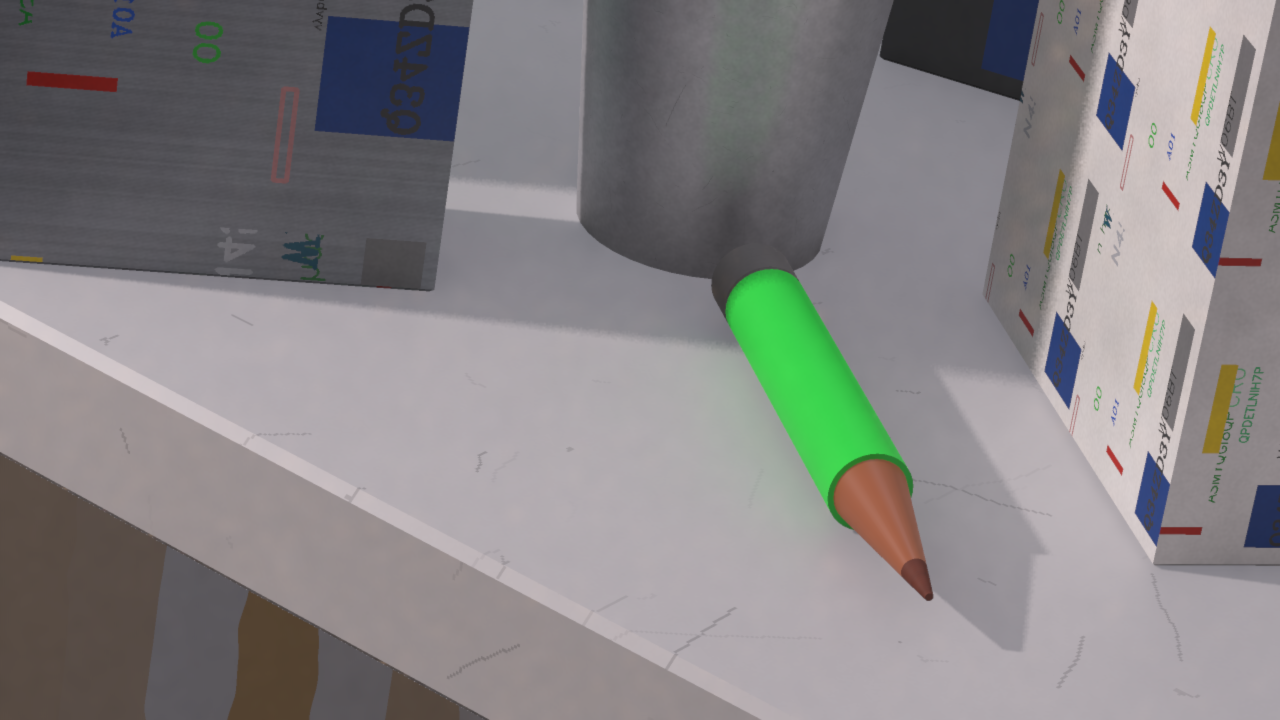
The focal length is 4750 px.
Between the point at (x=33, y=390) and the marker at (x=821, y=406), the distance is 5.5 in.
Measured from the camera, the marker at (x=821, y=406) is 32.5 in away.
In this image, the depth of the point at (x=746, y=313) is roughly 33.8 in.
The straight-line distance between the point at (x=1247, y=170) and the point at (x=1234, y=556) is 3.0 in.
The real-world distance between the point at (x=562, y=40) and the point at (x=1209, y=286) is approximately 8.9 in.
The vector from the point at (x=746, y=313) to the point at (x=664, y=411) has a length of 1.1 in.
